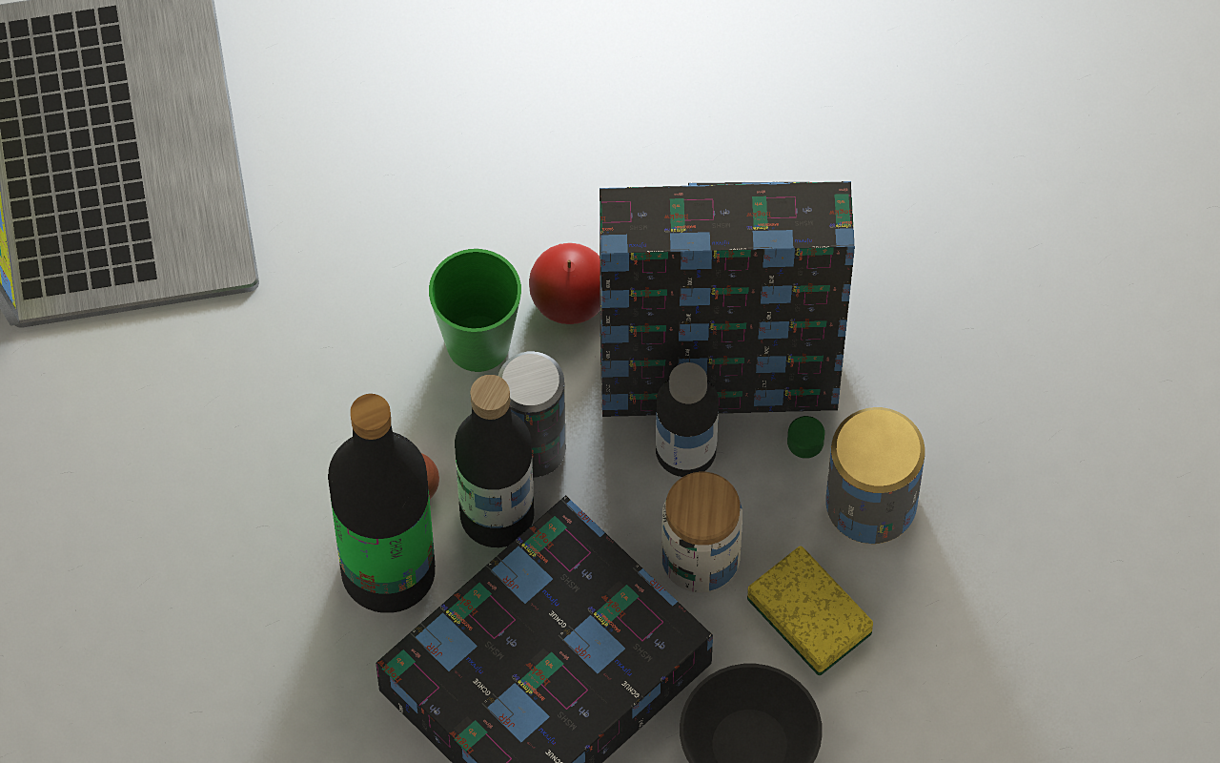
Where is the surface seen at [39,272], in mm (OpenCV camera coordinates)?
(-471, -90, 3798)

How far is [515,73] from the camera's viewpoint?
3.891 meters

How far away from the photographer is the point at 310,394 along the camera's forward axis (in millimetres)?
3763

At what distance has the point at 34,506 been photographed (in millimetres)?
3721

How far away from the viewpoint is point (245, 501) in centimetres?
372.3

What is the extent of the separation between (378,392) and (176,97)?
320mm

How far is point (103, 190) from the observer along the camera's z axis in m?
3.829

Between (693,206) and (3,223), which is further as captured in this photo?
(3,223)

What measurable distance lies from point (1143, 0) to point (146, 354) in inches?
35.42

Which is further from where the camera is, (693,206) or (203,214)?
(203,214)

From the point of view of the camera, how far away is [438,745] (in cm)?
362.0

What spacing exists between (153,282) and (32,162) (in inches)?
6.05

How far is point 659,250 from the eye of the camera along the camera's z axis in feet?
11.448

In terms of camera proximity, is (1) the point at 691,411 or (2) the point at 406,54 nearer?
(1) the point at 691,411

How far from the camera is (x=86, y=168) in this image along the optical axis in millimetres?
3839

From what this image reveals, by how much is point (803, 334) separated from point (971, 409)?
8.02 inches

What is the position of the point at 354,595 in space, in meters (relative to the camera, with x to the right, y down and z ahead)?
(-0.204, 0.171, 3.675)

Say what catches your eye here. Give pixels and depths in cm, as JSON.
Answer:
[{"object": "cylinder", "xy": [805, 437], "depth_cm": 372.4}, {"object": "bottle", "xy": [494, 467], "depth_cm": 357.2}]
